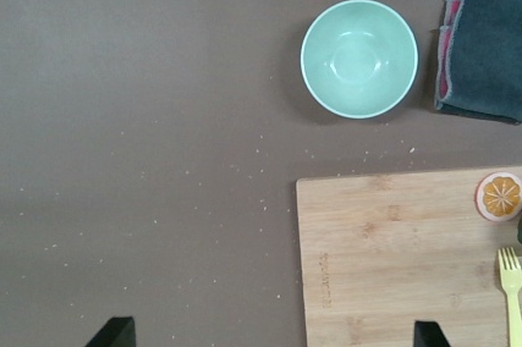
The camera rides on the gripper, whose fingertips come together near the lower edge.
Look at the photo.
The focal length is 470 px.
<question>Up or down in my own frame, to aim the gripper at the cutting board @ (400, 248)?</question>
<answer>down</answer>
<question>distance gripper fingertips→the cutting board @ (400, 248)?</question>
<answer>0.407 m</answer>
